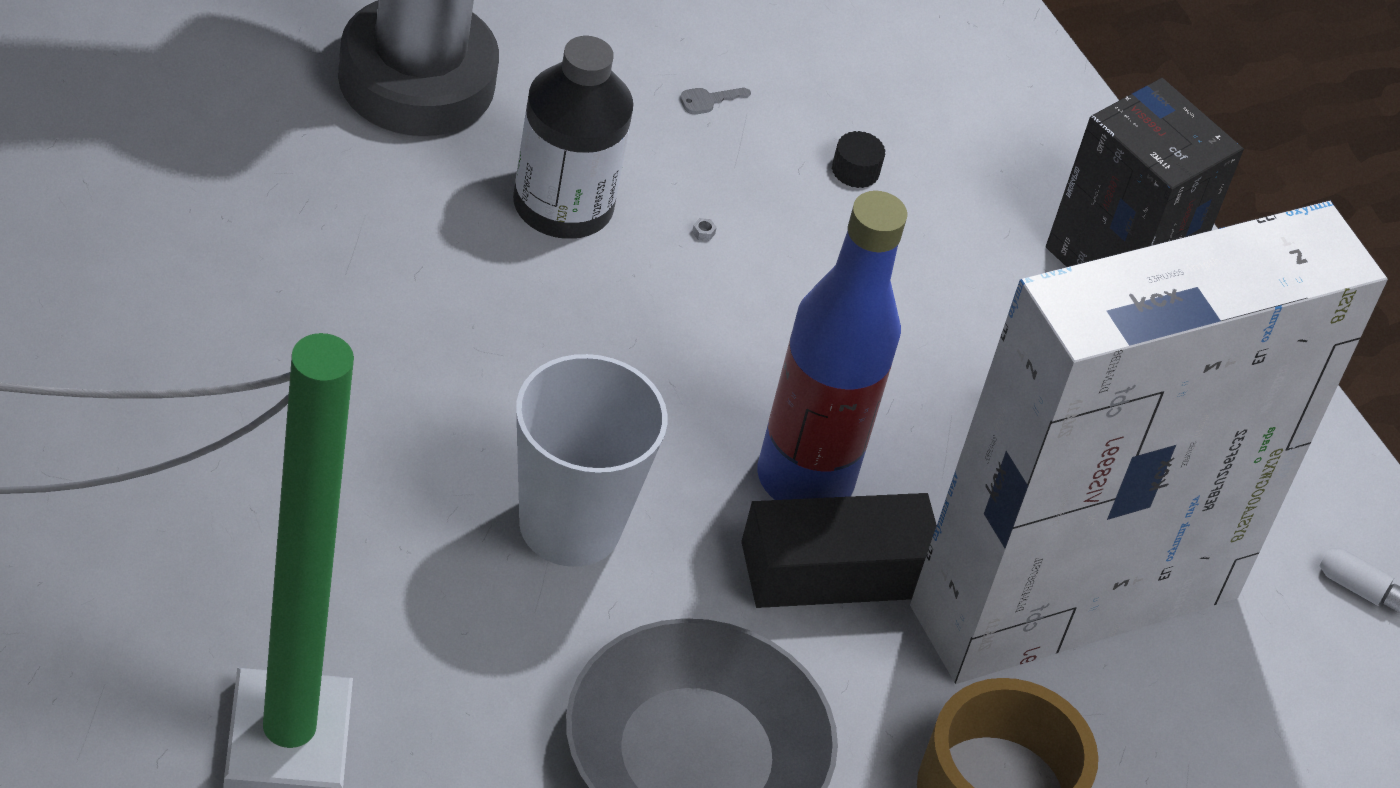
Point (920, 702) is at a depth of 5.9 ft.
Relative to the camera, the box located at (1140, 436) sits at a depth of 5.5 ft.
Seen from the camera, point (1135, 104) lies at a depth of 6.5 ft.
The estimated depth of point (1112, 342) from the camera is 5.3 ft.
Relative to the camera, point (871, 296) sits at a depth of 5.8 ft.
